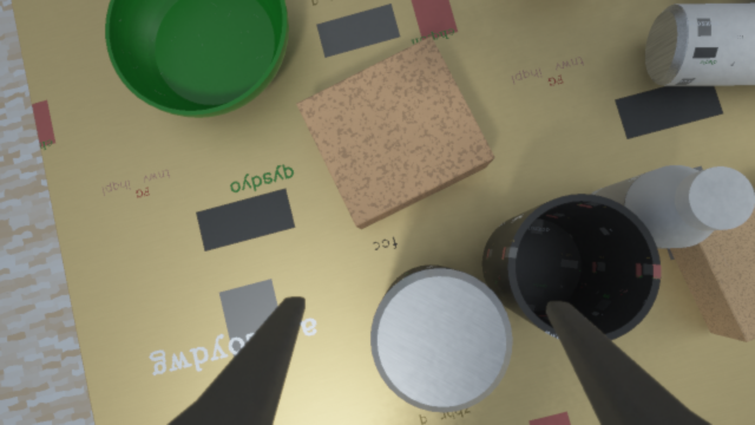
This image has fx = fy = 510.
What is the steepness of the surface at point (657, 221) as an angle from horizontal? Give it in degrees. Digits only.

69

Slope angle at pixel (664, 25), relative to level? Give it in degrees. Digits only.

90

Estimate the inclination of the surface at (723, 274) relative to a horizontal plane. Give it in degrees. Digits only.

1

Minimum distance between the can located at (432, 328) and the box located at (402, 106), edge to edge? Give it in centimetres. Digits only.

4.2

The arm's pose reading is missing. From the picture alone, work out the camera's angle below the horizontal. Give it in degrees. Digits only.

84

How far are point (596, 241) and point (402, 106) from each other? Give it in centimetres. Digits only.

15.4

